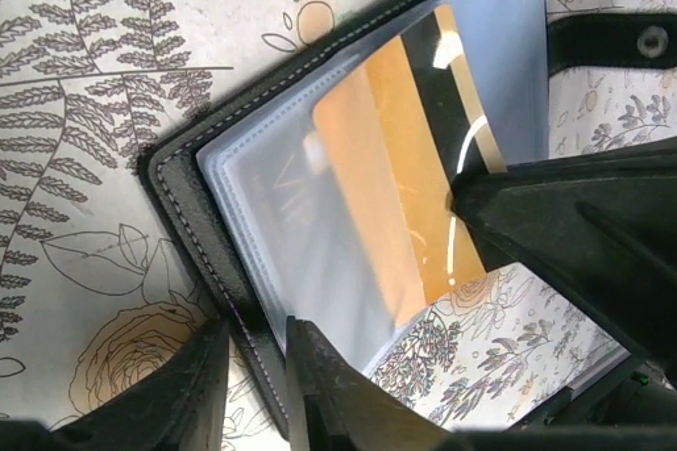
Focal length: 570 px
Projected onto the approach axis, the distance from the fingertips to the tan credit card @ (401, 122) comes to 5cm.
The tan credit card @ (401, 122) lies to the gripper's right.
